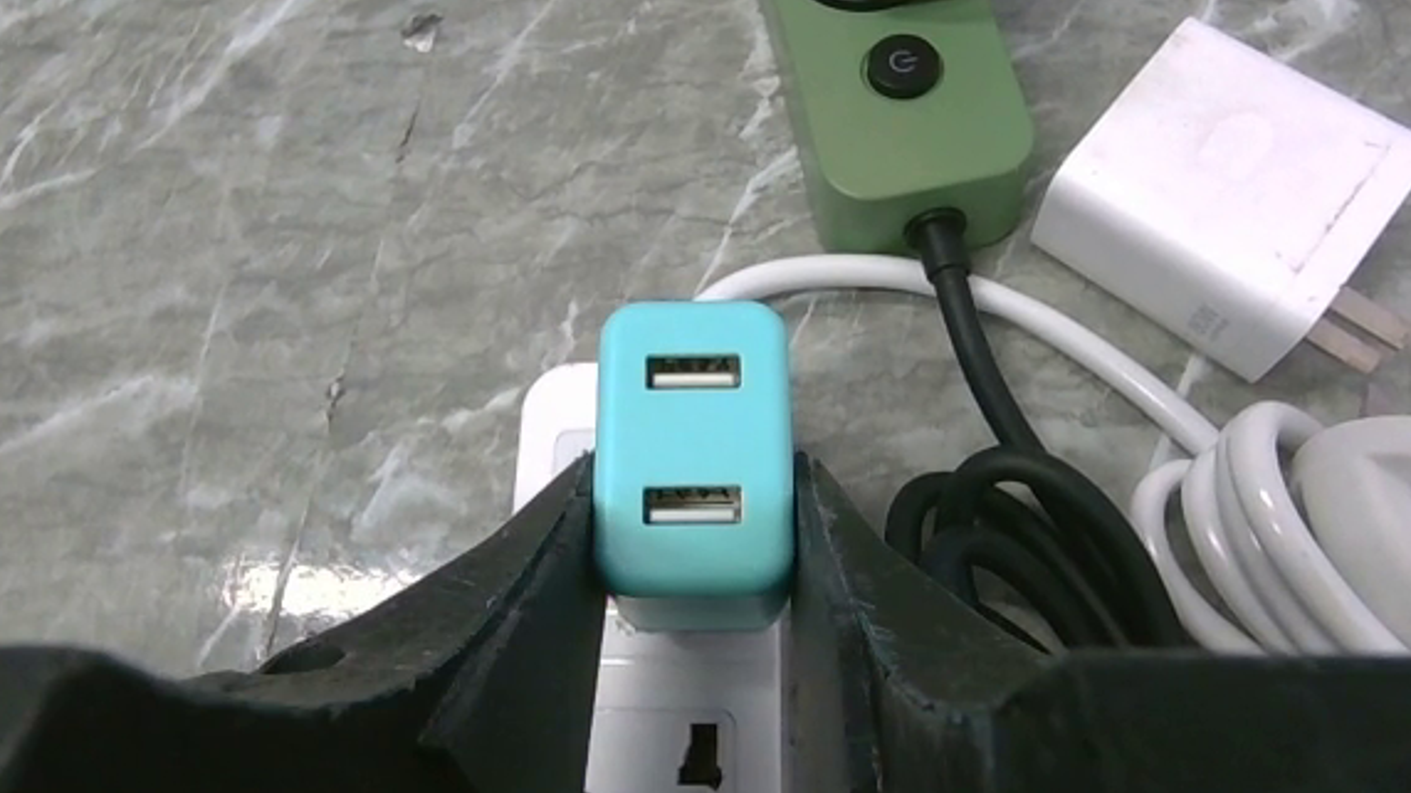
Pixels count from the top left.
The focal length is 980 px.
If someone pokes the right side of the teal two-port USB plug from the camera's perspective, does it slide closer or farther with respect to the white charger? farther
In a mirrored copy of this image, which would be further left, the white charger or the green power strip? the white charger
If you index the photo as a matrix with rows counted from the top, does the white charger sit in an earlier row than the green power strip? no
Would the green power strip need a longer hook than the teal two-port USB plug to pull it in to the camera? yes
